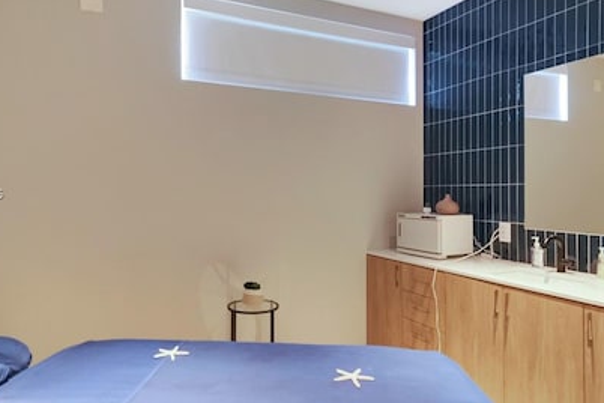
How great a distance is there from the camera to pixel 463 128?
3.27m

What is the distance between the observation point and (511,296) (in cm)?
233

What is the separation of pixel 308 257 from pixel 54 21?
2.10m

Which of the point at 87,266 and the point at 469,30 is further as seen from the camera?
the point at 469,30

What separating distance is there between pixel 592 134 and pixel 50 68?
299cm

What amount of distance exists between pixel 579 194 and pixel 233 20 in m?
2.32

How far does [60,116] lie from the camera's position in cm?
250

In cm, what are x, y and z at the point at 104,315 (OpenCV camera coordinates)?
(-114, 65, 261)

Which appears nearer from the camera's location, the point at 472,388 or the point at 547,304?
the point at 472,388

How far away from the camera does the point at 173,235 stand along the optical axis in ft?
9.13

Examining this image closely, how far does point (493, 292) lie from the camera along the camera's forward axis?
7.95 feet

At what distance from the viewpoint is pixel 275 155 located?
10.1 ft

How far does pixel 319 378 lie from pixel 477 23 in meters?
2.64

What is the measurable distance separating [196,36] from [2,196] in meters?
1.45

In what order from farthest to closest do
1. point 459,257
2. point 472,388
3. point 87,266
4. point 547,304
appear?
1. point 459,257
2. point 87,266
3. point 547,304
4. point 472,388

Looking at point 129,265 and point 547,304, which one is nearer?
point 547,304

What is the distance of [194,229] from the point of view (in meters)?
2.84

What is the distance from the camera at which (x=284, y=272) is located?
3.11m

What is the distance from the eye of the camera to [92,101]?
2.57m

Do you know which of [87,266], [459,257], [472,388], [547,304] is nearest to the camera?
[472,388]

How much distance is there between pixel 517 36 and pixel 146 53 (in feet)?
7.51

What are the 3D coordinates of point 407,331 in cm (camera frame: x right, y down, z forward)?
(68, 84, 300)

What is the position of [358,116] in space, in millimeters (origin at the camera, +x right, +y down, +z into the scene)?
(410, -625, 3362)
